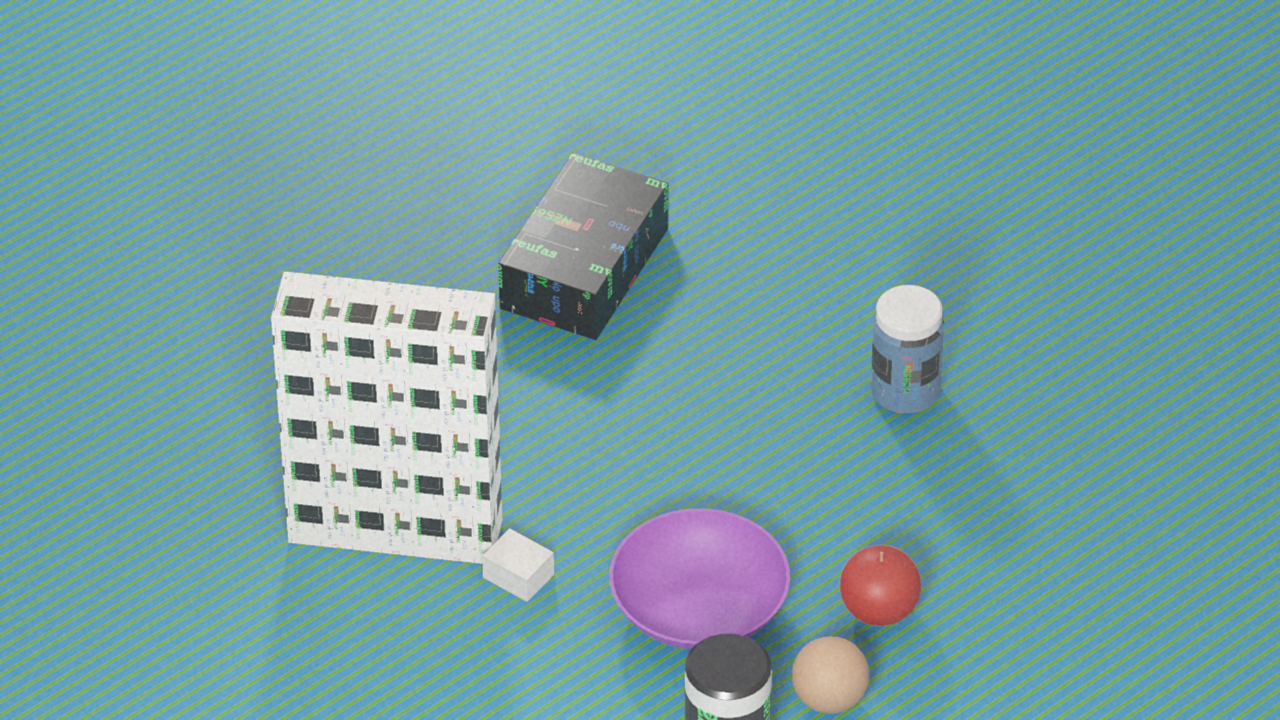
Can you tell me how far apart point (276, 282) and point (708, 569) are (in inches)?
21.39

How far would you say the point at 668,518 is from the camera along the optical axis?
186.48 inches

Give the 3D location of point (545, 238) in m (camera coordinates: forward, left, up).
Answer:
(4.948, 0.088, 0.113)

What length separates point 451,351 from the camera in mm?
4558

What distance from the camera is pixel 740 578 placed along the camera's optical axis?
4.730 meters

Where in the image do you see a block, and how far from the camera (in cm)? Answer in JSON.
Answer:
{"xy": [518, 565], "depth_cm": 471.1}

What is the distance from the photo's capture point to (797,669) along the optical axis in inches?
181.15

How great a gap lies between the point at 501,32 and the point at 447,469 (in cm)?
70.6

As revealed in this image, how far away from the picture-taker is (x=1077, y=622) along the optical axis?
470.1 cm

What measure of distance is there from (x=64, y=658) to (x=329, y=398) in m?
0.333

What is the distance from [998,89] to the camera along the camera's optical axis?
5176 millimetres

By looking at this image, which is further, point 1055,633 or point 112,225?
point 112,225

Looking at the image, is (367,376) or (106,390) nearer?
(367,376)

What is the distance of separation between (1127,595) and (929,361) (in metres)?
0.288

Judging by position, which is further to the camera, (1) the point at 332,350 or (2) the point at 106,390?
(2) the point at 106,390

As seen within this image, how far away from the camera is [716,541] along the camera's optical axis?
4.745m

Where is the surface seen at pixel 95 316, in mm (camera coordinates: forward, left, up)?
(4967, 508, 41)

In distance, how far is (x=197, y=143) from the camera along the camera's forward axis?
16.822 ft
